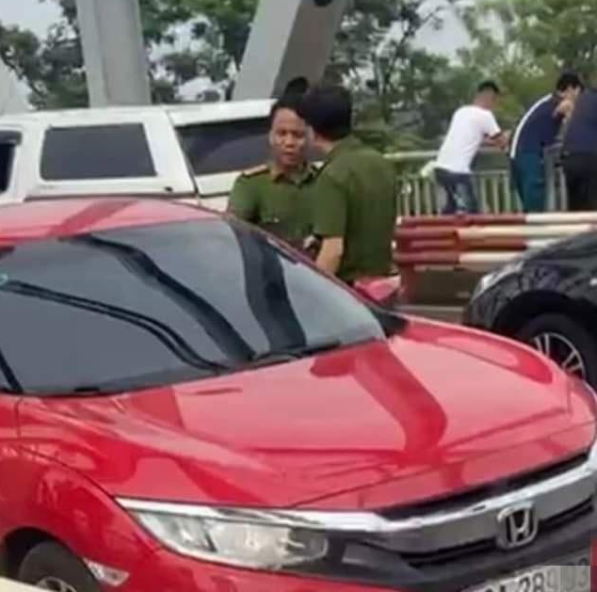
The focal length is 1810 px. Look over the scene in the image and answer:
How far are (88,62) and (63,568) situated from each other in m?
15.6

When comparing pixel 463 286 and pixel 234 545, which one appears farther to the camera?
pixel 463 286

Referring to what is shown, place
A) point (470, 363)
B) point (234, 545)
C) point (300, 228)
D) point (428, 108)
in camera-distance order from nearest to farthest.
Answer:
point (234, 545), point (470, 363), point (300, 228), point (428, 108)

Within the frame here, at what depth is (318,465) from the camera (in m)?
4.86

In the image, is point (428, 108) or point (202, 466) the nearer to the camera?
point (202, 466)

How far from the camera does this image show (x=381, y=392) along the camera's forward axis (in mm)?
5393

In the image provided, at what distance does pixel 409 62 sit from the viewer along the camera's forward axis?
124 feet

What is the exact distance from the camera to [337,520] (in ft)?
15.5

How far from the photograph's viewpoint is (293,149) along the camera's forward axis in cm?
798

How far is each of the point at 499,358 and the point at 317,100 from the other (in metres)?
2.00

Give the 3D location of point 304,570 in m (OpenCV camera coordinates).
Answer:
(0.02, 0.71, 4.69)

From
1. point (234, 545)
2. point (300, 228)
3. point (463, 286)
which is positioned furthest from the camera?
point (463, 286)

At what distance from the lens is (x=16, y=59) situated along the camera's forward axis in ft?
130

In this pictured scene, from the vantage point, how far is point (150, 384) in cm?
548

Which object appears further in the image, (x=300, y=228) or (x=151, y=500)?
(x=300, y=228)

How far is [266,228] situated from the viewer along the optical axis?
26.3ft

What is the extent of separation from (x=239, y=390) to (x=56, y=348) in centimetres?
65

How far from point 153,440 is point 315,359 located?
2.98 ft

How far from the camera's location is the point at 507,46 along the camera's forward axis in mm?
39535

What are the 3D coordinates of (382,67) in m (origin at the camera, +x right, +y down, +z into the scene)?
(1.75, -4.76, 37.71)

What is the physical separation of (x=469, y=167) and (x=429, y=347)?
10549 mm

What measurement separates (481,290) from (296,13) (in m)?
9.31

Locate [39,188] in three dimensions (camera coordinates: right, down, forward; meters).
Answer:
(-1.97, -0.82, 13.87)
